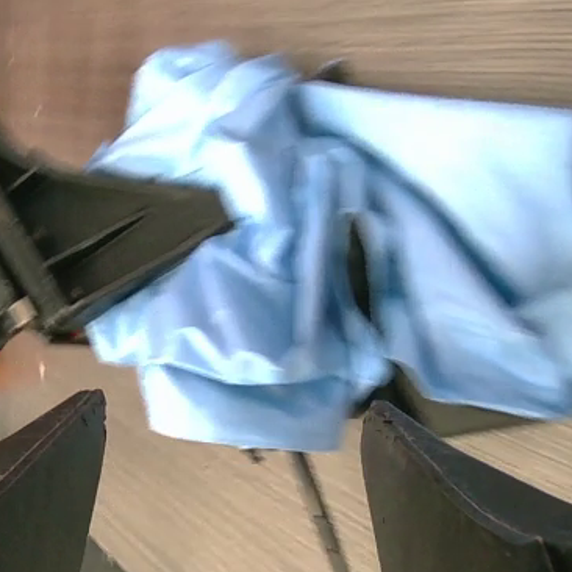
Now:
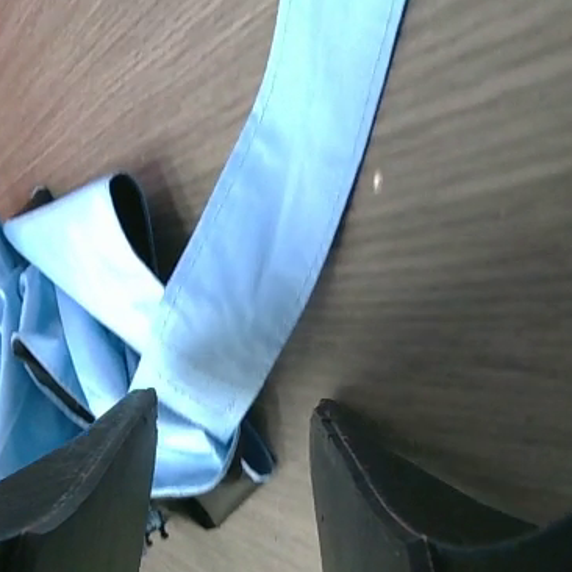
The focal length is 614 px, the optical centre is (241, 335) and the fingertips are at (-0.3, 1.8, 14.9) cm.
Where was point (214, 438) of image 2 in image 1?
out of view
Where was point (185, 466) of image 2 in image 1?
[523, 392]
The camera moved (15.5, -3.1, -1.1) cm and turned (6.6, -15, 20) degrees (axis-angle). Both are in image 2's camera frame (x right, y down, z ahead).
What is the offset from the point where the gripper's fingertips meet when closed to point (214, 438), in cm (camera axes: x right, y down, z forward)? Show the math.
Same point in image 1: out of view, so can't triangulate
Depth ≈ 16.4 cm
Right of the camera = (x - centre x) · depth / focal length = (214 - 241) · 16.4 / 614 = -0.7 cm
Down from the camera = (y - centre y) · depth / focal length = (438 - 335) · 16.4 / 614 = 2.8 cm
Offset = (right, down, depth) - fingertips = (-0.7, 2.8, 16.4) - (-0.3, 1.8, 14.9) = (-0.4, 1.0, 1.5) cm
Between the fingers? maybe
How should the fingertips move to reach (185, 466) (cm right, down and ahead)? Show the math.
Same point in image 1: (523, 392)
Lens distortion: small
Corrected for the turn = (523, 392) rotated by (-6.6, 15, -20) degrees = (768, 329)
Parallax in x = 768 - 185 = 583 px
Pixels from centre = 768 - 241 = 527 px
Depth = (focal length · move right - pixels from centre · move ahead) / parallax = (614 · 15.5 - 527 · (-1.1)) / 583 = (9517 - (-579.7)) / 583 = 10096.7 / 583 = 17.3 cm
Right of the camera = (x - centre x) · depth / focal length = (185 - 241) · 17.3 / 614 = -1.6 cm
Down from the camera = (y - centre y) · depth / focal length = (466 - 335) · 17.3 / 614 = 3.7 cm
Offset = (right, down, depth) - fingertips = (-1.6, 3.7, 17.3) - (-0.3, 1.8, 14.9) = (-1.3, 1.9, 2.4) cm
Between the fingers? no
